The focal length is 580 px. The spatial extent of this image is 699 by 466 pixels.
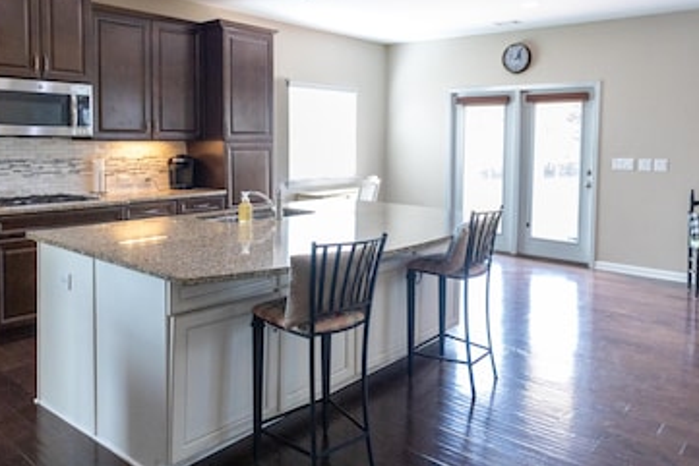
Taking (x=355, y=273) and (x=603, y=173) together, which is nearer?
(x=355, y=273)

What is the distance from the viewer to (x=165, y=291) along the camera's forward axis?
2354mm

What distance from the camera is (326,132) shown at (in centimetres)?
686

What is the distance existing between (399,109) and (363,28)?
4.66ft

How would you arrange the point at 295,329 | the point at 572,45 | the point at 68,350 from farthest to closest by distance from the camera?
the point at 572,45, the point at 68,350, the point at 295,329

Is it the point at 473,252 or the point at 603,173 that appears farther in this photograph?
the point at 603,173

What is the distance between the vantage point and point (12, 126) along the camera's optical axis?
4.04m

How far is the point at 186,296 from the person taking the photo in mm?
2405

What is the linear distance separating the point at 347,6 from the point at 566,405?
394 centimetres

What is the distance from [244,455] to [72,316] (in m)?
1.05

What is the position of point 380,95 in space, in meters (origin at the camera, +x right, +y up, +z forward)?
(0.42, 1.84, 7.53)

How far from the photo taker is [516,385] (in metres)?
3.34

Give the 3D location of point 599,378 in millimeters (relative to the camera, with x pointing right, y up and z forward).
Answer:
(1464, -834, 3424)

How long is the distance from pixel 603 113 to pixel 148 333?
512 centimetres

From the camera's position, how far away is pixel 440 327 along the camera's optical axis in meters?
3.65

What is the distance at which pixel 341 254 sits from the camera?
7.64ft

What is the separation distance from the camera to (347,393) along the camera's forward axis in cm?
327

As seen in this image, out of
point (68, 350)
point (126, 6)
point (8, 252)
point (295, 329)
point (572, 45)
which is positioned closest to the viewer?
point (295, 329)

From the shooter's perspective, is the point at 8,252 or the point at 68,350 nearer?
the point at 68,350

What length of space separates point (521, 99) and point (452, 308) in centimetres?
330

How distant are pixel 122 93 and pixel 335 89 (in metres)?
2.80

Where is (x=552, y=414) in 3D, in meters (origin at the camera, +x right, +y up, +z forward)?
(1.04, -0.91, 3.00)

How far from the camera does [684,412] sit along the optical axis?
3.00 m
